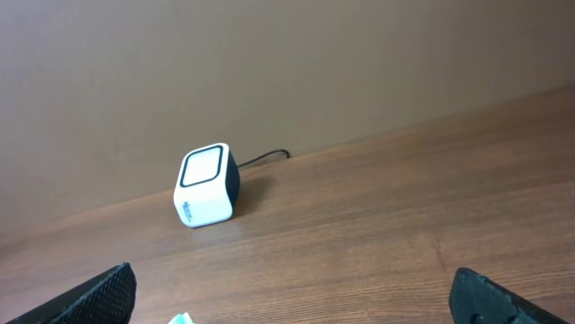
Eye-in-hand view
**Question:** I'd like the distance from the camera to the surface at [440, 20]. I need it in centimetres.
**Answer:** Roughly 51.2 centimetres from the viewpoint.

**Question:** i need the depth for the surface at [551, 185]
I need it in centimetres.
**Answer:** Around 35.1 centimetres.

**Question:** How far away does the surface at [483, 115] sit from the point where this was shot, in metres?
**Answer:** I'd say 0.541 metres.

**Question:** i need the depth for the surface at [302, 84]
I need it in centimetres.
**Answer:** It's 58.1 centimetres away.

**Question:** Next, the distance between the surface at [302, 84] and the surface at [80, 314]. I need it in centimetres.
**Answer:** Around 54.2 centimetres.

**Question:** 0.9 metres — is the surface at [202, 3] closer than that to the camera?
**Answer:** Yes.

